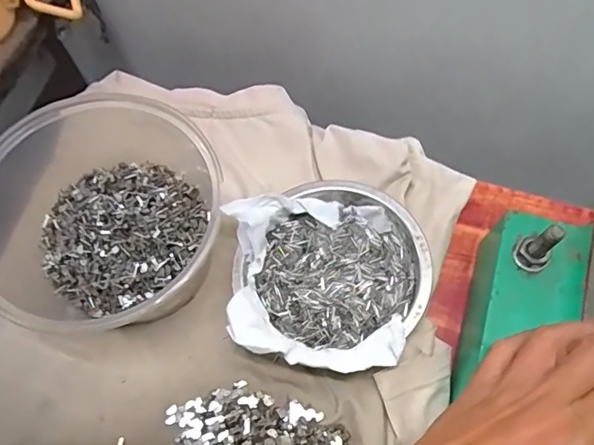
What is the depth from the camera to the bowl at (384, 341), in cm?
30.9
